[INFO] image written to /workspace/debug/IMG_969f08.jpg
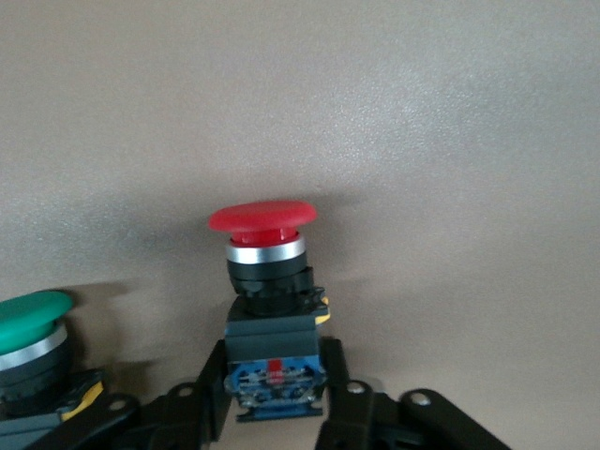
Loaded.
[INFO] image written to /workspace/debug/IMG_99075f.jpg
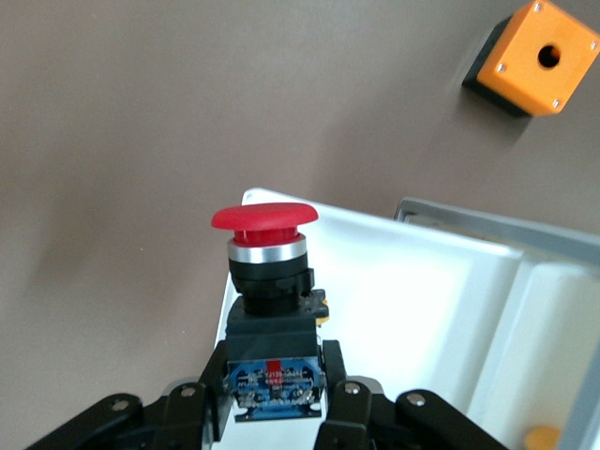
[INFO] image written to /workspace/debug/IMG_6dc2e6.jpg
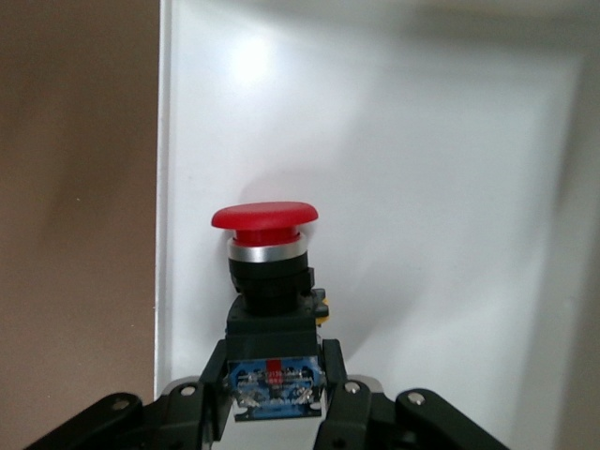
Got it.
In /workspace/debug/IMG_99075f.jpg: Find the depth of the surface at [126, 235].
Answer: about 404 millimetres
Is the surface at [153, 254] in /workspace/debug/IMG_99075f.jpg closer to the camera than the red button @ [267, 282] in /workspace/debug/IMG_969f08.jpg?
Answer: no
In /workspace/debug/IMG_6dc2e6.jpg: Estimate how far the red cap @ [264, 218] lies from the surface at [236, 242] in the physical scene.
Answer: about 16 millimetres
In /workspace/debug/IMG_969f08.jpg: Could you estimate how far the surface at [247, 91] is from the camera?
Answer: about 144 millimetres
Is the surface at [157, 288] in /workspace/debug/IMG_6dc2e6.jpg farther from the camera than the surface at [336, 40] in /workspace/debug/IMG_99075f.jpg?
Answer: no
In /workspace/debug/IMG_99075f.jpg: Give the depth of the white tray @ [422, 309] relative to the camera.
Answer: about 259 millimetres
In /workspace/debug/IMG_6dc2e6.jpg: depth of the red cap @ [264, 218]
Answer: about 123 millimetres
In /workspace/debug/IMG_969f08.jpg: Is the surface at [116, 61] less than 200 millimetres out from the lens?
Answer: yes
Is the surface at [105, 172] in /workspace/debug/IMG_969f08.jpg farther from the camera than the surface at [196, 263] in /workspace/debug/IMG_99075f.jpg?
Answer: no
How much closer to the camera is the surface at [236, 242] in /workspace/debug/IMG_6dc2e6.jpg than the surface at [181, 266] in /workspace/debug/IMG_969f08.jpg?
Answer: 22 millimetres
